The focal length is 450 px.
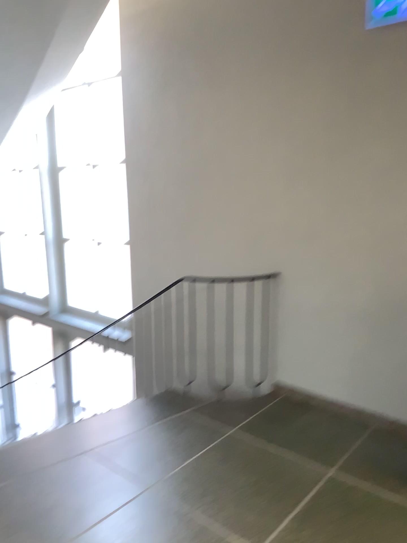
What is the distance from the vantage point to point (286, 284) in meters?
3.32

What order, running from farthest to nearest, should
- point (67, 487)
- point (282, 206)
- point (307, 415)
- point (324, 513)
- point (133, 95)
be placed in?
point (133, 95), point (282, 206), point (307, 415), point (67, 487), point (324, 513)

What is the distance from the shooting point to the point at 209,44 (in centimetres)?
346

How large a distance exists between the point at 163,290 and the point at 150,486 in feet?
6.76

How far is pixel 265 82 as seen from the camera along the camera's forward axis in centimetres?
319

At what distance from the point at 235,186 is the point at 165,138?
87 centimetres

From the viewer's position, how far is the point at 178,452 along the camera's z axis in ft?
8.70

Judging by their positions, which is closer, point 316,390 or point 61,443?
point 61,443

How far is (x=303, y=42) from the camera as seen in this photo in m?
2.96

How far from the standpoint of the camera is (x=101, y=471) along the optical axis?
2.49 meters

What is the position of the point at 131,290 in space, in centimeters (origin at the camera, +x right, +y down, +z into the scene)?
(-73, 21, 455)

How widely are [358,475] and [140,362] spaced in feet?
8.30

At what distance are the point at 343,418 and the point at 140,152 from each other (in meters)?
2.81

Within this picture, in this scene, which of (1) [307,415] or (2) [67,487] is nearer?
(2) [67,487]

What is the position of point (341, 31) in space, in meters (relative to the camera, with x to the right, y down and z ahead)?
(0.84, -1.47, 2.79)

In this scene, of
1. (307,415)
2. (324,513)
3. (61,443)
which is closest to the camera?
(324,513)

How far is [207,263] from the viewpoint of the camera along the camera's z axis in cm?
380

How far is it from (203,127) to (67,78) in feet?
5.05

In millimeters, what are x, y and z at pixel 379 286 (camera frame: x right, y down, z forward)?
(1106, 104, 2855)

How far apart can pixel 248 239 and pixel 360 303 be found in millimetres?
976

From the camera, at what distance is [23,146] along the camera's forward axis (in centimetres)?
466

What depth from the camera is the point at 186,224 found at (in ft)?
12.8

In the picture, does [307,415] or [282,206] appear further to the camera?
[282,206]
